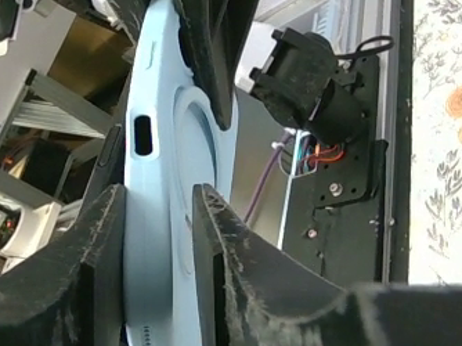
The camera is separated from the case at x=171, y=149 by 0.18 meters.
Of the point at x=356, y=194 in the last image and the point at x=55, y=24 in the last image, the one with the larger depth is the point at x=55, y=24 in the last image.
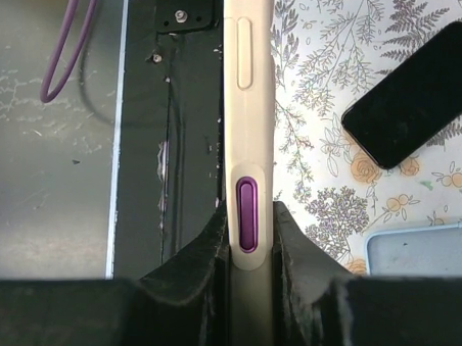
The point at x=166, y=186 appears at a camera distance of 0.44 meters.
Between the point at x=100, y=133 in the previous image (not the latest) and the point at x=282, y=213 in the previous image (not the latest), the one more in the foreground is the point at x=282, y=213 in the previous image (not the latest).
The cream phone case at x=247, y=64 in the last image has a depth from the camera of 0.10 meters.
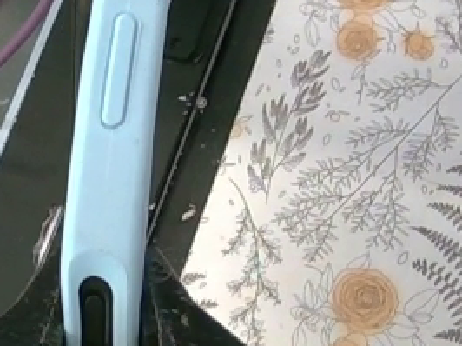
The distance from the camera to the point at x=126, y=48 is 0.10 meters.
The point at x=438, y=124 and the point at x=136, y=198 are 0.40 meters apart.
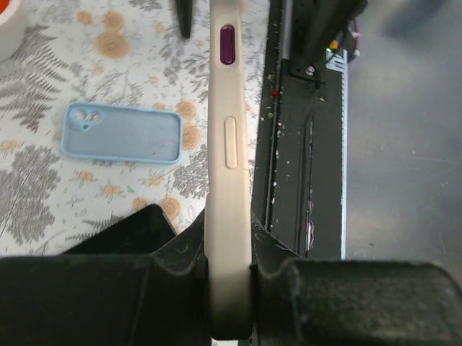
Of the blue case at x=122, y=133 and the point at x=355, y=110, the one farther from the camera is the point at x=355, y=110.
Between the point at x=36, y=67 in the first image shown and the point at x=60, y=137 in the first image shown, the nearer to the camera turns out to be the point at x=36, y=67 in the first image shown.
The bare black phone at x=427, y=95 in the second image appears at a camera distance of 0.36 meters.
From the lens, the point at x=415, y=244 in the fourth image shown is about 0.48 meters away.
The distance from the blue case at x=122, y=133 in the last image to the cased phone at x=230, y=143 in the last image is 0.33 meters.
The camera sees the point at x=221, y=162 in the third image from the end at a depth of 0.43 meters.
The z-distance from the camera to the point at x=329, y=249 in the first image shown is 0.58 meters.
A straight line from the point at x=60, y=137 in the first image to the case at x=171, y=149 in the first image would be 2.99 meters long.
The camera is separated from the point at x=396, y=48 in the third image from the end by 0.38 meters.
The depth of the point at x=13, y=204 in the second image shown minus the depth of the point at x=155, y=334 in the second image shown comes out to 0.46 meters.
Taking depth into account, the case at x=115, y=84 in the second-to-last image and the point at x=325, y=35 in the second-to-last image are 0.40 meters apart.
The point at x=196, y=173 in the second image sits 0.43 meters from the camera.
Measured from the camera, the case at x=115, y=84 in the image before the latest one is 0.10 meters away.
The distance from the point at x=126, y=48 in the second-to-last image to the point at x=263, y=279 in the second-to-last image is 0.36 meters.
